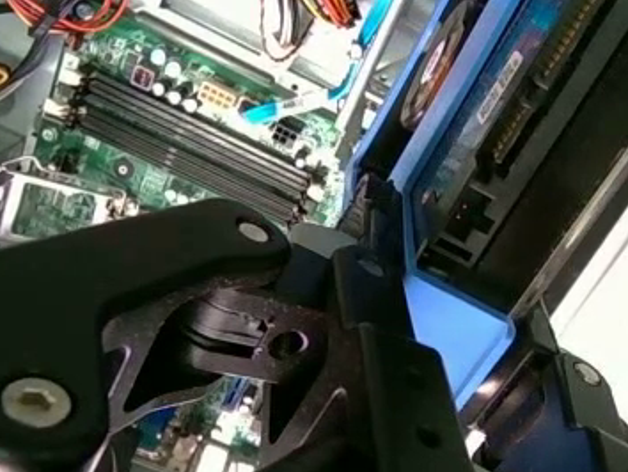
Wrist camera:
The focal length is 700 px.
Okay, the spot at pixel x=185, y=306 versus the spot at pixel x=11, y=164: which one's closer to the camera? the spot at pixel x=185, y=306
Range to the spot at pixel x=178, y=332? 108 mm
Camera-to-spot at pixel x=41, y=194 range? 431 mm
